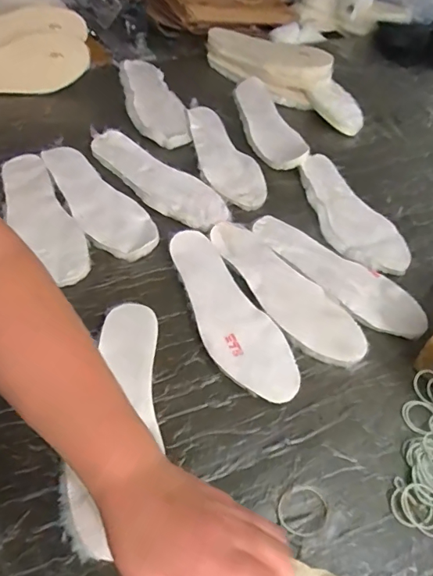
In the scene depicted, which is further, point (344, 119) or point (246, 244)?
point (344, 119)

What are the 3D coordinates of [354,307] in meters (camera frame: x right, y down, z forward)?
(0.185, 0.026, 0.603)

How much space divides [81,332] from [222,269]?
0.976ft

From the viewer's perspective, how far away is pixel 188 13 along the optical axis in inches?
38.72

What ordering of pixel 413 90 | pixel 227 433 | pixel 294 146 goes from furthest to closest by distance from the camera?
pixel 413 90 → pixel 294 146 → pixel 227 433

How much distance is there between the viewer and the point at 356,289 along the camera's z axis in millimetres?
621

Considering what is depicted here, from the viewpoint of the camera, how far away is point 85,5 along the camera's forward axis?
1.009 metres

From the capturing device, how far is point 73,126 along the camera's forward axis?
0.791 metres

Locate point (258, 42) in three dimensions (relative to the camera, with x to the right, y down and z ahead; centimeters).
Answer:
(8.7, -51.4, 94.3)

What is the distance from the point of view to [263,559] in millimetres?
293

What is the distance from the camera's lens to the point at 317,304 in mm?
600

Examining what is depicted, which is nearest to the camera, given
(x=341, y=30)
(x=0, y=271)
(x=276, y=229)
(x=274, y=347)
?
(x=0, y=271)

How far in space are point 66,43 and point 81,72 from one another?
55 mm

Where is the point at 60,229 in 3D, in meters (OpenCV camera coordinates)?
(-0.223, -0.084, 0.644)

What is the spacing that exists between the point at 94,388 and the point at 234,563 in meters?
0.153

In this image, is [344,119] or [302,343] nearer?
[302,343]

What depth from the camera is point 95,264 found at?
0.627m

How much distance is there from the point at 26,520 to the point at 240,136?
2.252ft

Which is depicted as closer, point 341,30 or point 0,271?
point 0,271

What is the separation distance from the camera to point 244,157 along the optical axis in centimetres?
78.1

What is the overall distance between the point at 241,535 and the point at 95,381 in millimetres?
149

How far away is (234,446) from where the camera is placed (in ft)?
1.600

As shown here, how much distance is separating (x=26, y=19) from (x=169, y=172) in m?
0.416
